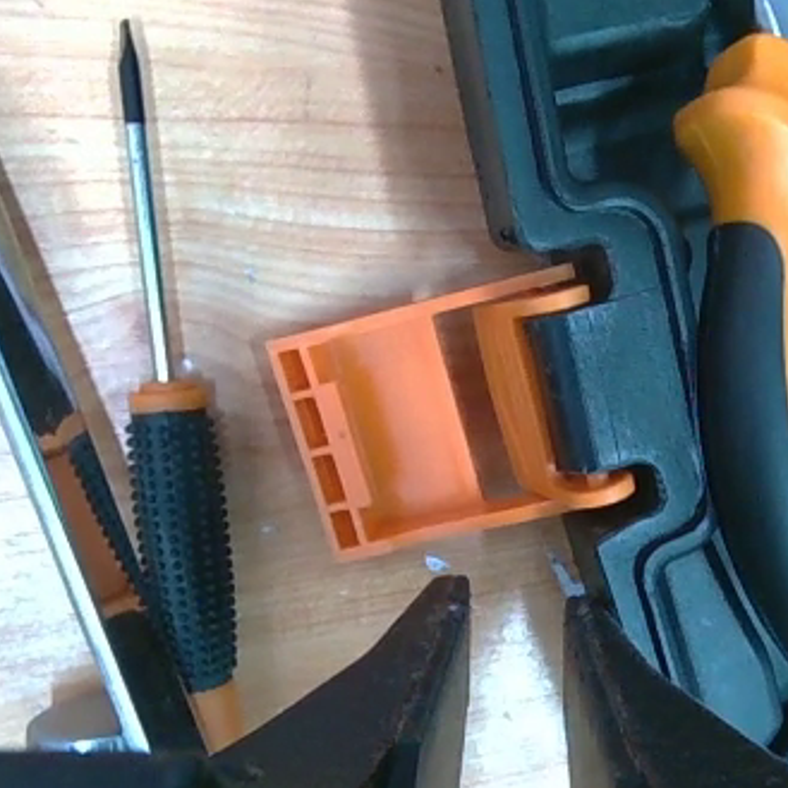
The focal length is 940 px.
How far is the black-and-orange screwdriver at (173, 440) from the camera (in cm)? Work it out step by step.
Physical size: about 10.3 cm
Opposite edges: (130, 29), (204, 736)
Size in pixels = sqrt((204 - 130)^2 + (736 - 29)^2) = 711 px
Distance from the camera = focal length * physical size / size in pixels = 940 * 10.3 / 711 = 13.6 cm
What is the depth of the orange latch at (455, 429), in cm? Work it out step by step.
Physical size: about 3.5 cm
Opposite edges: (423, 303), (481, 528)
Size in pixels = sqrt((481 - 423)^2 + (528 - 303)^2) = 232 px
Distance from the camera = focal length * physical size / size in pixels = 940 * 3.5 / 232 = 14.2 cm
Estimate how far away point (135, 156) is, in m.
0.13
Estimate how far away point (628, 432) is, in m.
0.13
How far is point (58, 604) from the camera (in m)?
0.14
